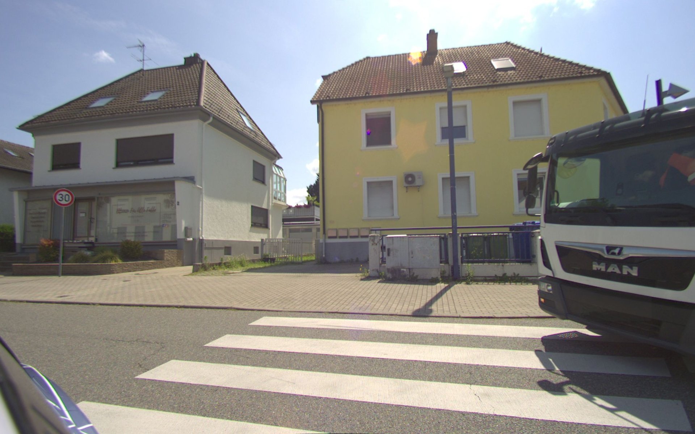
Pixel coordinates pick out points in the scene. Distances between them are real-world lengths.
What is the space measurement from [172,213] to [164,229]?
821mm

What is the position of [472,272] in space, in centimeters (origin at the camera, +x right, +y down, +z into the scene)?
(339, 142, 935)

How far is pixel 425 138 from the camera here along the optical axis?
1555cm

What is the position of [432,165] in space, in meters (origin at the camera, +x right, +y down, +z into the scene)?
(3.85, -2.08, 15.38)

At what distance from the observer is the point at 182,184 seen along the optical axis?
54.8ft

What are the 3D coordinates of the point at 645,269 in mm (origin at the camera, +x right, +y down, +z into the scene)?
(3057, 525, 3640)

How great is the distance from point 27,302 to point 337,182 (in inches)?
436

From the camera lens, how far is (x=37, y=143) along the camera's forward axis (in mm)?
19819

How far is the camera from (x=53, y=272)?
12.6 meters

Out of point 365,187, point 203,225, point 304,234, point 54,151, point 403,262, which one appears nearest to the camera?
point 403,262

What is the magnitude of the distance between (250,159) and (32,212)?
1161 cm

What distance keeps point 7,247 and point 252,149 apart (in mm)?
15584

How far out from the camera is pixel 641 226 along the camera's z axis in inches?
145

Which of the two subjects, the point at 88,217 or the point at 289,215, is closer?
the point at 88,217

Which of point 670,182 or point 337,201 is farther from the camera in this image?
point 337,201

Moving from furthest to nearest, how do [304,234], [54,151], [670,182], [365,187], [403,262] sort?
[304,234] → [54,151] → [365,187] → [403,262] → [670,182]

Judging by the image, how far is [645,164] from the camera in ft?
16.2

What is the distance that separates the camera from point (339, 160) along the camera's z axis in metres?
16.1

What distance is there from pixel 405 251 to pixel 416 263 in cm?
41

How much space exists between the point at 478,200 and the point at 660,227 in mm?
11702

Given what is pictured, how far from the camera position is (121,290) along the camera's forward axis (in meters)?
8.72

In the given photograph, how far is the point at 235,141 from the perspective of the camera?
2116 centimetres

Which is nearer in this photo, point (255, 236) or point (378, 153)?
point (378, 153)
